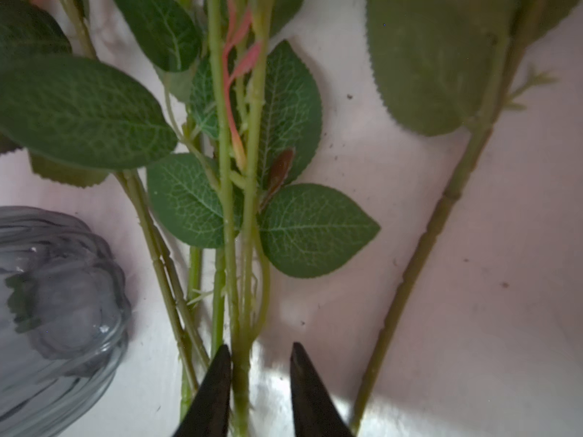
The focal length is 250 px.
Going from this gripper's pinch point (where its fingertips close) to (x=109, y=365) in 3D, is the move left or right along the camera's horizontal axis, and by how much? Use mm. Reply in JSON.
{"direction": "left", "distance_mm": 69}

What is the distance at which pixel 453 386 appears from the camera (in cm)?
9.8

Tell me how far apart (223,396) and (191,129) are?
0.282 feet

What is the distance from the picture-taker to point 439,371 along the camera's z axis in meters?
0.099

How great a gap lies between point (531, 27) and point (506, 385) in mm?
106

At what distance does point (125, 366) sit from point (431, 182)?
167mm

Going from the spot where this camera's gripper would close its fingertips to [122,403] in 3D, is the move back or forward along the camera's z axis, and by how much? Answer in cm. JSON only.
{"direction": "forward", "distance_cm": 2.9}

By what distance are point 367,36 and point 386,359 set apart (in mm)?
115

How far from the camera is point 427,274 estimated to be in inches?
3.85

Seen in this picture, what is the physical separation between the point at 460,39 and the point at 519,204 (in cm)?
5.3

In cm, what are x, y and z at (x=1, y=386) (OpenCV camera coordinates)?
(-9.2, 5.0, 6.5)

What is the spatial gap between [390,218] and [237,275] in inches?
2.42

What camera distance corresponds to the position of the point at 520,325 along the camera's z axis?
0.094 m

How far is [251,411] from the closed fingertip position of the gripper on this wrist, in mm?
38

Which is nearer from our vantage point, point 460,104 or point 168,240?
point 460,104

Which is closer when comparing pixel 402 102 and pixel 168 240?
pixel 402 102

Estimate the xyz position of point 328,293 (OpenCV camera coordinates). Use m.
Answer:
(0.014, 0.029, 0.104)

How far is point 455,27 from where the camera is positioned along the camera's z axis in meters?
0.085

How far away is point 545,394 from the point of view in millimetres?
94

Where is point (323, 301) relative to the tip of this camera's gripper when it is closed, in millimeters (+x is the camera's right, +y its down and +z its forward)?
(27, -18, 11)

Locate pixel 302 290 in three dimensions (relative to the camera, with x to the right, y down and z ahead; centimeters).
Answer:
(0.4, 2.9, 10.6)

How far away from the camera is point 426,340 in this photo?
99 mm

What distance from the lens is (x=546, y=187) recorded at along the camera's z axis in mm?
91

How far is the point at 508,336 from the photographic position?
0.312ft

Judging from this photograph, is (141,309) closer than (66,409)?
No
